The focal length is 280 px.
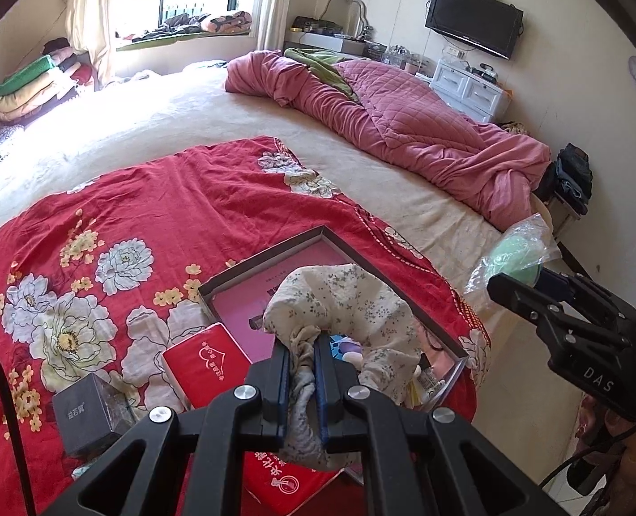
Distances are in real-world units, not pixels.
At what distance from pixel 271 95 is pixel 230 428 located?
3.457 feet

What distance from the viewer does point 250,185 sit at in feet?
1.65

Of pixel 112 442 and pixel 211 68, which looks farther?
pixel 211 68

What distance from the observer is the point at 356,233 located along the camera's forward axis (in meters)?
0.47

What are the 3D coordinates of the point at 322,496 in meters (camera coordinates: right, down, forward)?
(0.009, 0.248, 0.207)

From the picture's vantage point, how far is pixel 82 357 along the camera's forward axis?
23.6cm

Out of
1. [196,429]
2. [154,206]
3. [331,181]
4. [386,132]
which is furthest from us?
[386,132]

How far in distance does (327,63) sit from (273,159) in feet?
2.40

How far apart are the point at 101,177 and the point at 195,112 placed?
44.6 centimetres

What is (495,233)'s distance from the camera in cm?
58.8

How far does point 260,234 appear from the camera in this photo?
429 mm

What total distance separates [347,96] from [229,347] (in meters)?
0.89

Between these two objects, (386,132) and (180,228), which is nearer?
(180,228)

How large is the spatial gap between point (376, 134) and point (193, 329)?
665 millimetres

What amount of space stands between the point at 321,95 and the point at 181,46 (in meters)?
2.22

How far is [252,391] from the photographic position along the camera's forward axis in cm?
7.5

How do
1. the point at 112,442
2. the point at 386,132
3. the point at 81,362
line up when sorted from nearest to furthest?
the point at 112,442 < the point at 81,362 < the point at 386,132

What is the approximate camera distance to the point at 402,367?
0.12 m

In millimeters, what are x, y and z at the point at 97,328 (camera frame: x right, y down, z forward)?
(-290, 91, 268)

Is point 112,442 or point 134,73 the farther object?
point 134,73

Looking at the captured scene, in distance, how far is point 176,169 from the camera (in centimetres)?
51.5

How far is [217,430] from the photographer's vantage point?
0.06 meters

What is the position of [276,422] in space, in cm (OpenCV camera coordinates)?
(-1.1, 4.7, 6.8)
